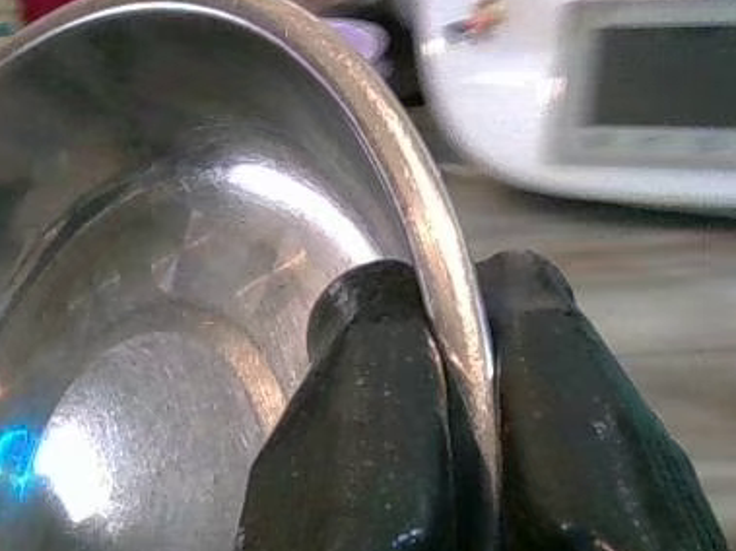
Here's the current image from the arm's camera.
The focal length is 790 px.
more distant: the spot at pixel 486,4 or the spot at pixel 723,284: spot at pixel 486,4
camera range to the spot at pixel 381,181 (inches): 3.5
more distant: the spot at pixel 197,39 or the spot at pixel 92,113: spot at pixel 92,113
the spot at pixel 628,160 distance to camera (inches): 13.3
